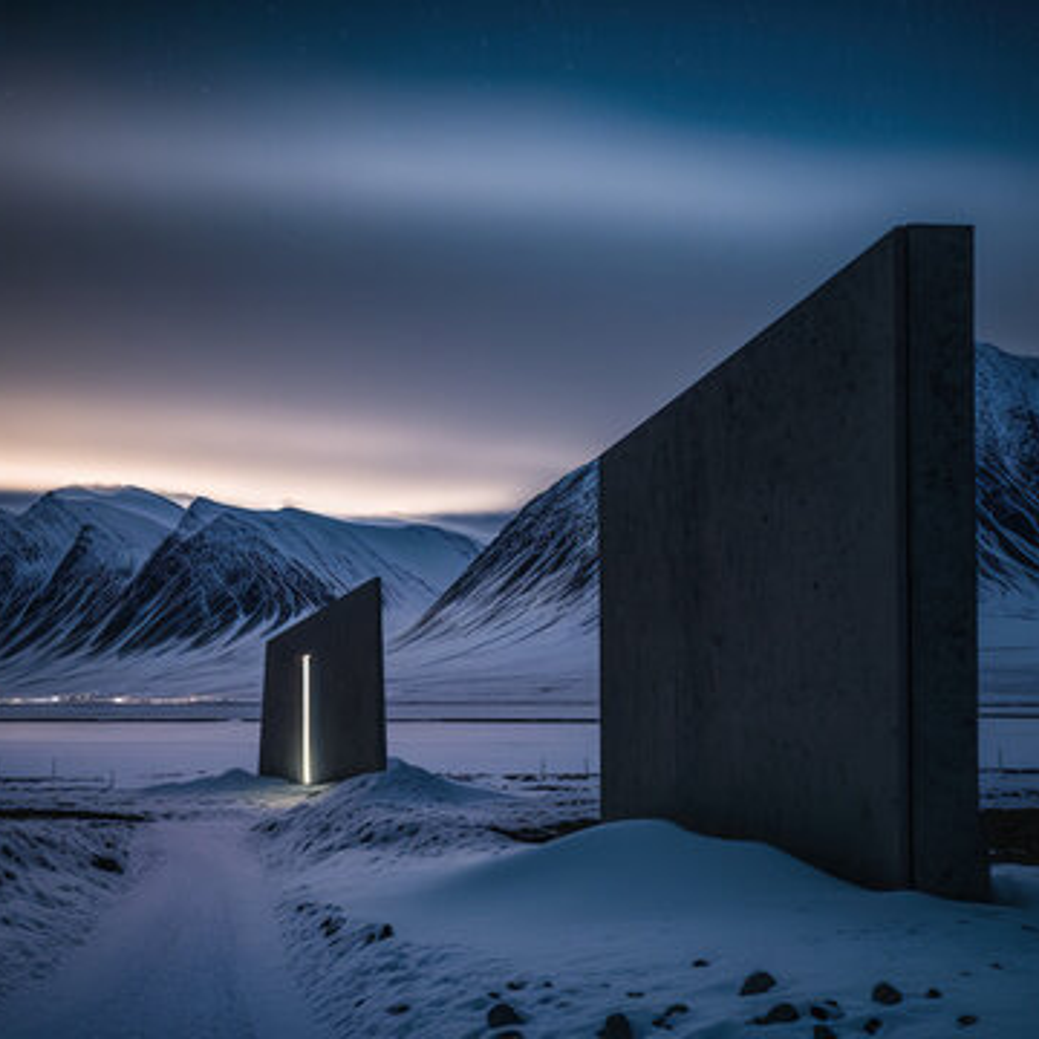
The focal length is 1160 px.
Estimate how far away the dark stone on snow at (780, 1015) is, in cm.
568.4
